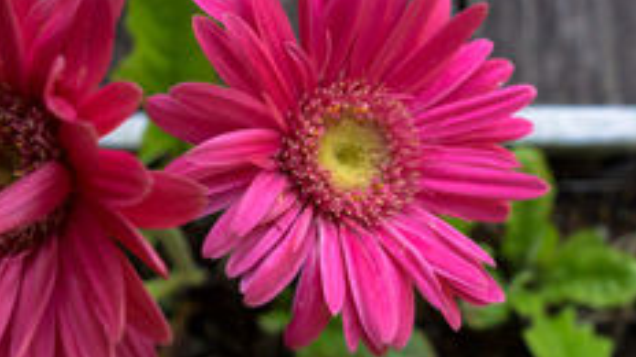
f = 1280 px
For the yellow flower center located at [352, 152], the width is 31 mm.
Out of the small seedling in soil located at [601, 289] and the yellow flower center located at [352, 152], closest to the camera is the yellow flower center.
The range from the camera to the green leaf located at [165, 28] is 373 mm.
